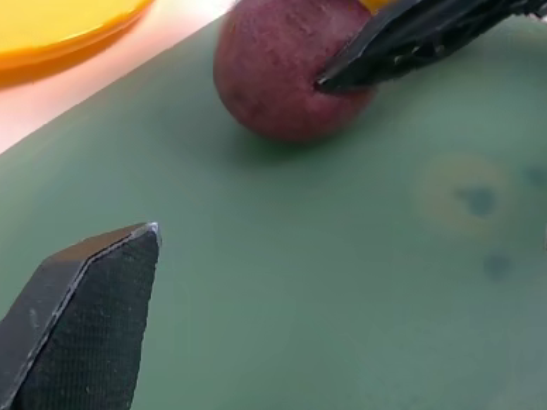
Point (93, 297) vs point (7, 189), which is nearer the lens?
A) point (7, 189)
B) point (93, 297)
B
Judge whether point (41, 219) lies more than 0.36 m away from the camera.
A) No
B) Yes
A
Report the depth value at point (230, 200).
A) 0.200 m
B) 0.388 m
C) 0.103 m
A
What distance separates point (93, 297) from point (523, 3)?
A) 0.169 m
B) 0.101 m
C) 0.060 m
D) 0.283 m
A
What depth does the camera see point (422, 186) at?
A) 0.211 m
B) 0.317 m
A
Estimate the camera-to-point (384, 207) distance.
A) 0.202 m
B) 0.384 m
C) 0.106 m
A
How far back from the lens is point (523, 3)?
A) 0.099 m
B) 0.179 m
B
